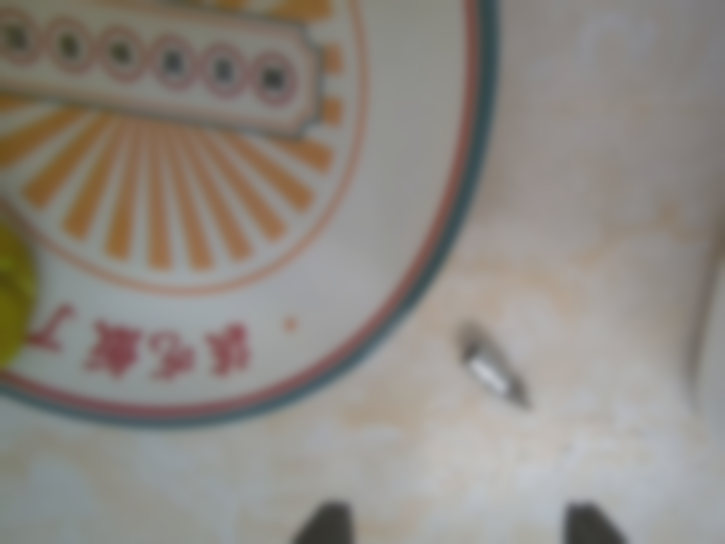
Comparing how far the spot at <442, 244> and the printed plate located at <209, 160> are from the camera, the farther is the printed plate located at <209, 160>.
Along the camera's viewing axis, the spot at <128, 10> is 13 cm out.
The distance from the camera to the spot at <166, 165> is 14 cm.
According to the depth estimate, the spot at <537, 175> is 12 cm from the camera.
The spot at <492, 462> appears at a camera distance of 15 cm.
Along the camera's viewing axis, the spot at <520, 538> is 16 cm out.
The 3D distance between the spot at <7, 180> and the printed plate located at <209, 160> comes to 6 cm.
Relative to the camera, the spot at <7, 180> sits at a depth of 15 cm.
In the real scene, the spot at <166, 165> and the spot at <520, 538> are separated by 19 cm, point to point.
